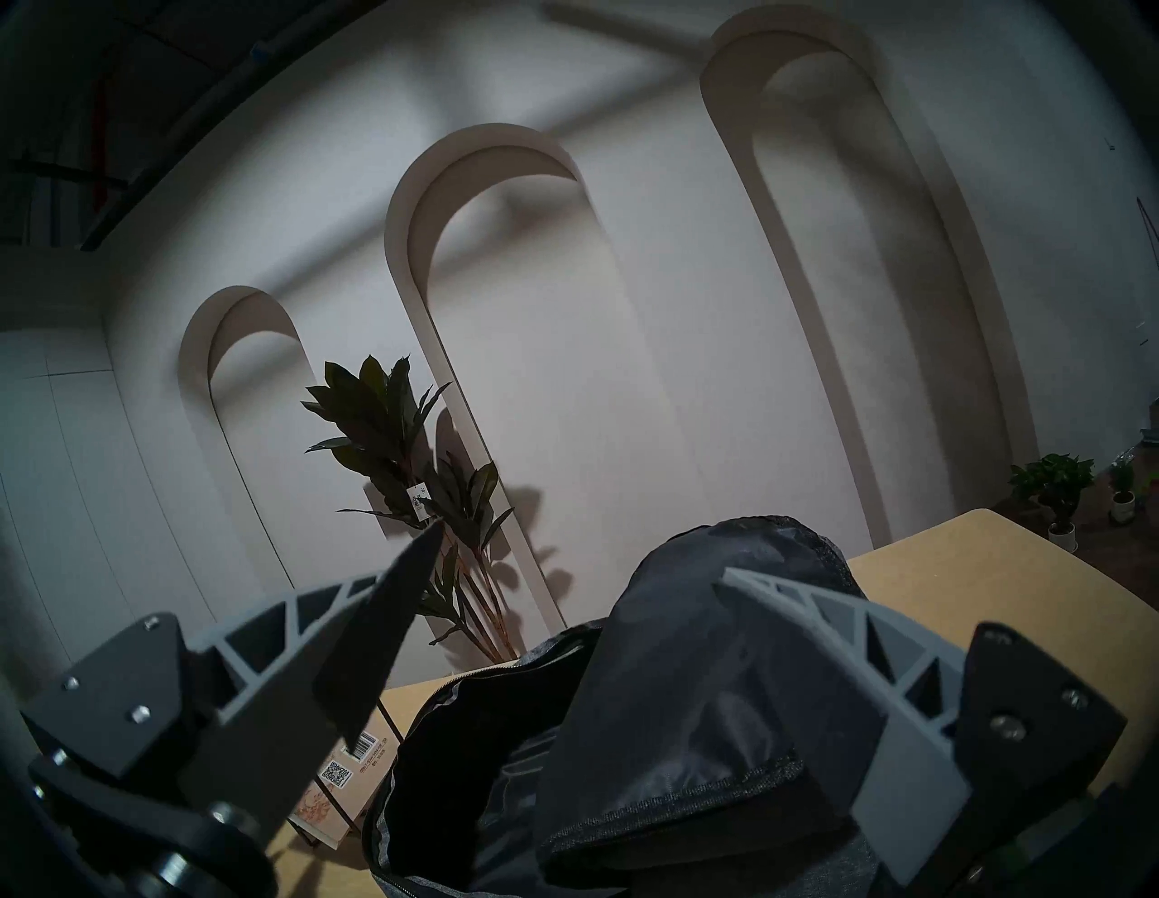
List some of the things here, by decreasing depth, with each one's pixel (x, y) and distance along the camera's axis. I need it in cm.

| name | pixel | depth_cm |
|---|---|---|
| tall green potted plant | [380, 422] | 145.5 |
| black fabric bag | [648, 736] | 19.1 |

